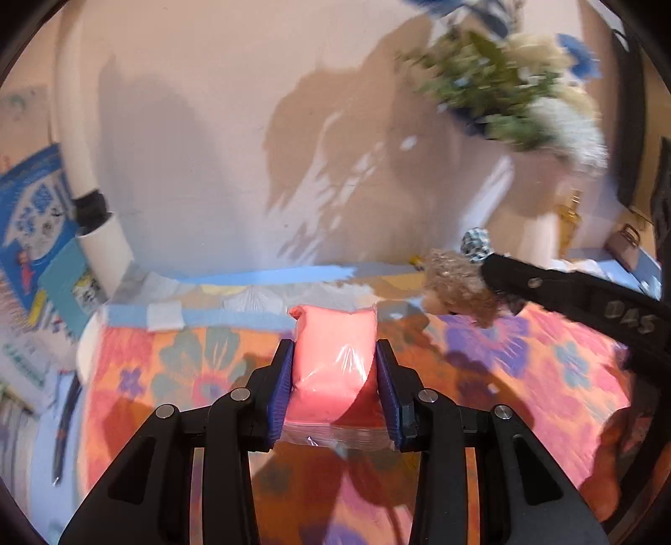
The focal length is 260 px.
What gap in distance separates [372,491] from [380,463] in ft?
0.06

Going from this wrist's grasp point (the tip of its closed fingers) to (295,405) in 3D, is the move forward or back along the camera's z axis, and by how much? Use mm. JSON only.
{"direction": "back", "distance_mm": 32}

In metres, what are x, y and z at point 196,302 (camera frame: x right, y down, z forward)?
(-0.125, 0.021, 0.212)

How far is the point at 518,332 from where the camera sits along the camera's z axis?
0.20 m

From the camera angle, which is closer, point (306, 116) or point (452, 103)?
point (452, 103)

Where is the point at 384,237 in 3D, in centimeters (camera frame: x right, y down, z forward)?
(6.0, -4.9, 29.2)

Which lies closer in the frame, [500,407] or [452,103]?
[500,407]

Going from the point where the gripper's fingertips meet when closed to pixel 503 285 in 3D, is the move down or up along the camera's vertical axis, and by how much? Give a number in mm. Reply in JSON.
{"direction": "up", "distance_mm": 32}

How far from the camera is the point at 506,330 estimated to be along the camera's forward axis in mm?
209

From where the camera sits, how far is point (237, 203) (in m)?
0.24

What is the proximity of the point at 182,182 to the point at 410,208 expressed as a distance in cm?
24.4

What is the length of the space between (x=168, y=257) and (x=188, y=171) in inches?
4.08

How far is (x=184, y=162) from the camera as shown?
0.645ft

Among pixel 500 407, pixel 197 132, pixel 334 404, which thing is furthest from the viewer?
pixel 197 132

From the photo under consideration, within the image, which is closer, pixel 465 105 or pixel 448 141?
pixel 465 105

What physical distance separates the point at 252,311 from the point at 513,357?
0.24 m

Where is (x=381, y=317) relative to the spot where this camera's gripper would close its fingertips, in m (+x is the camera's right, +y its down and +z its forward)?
(0.044, -0.001, 0.096)

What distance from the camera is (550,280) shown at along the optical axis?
8.4cm

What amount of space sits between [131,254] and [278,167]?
0.551 feet

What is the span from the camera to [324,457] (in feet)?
0.43

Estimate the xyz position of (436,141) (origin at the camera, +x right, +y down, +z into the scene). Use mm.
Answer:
(108, -144, 226)

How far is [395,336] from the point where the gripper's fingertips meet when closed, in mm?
95

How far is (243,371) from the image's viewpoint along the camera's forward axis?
0.17 meters

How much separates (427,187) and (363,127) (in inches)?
3.94

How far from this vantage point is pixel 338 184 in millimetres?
243

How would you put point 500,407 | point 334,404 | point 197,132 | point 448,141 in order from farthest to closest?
1. point 448,141
2. point 197,132
3. point 334,404
4. point 500,407

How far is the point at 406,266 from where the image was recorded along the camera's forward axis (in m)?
0.30
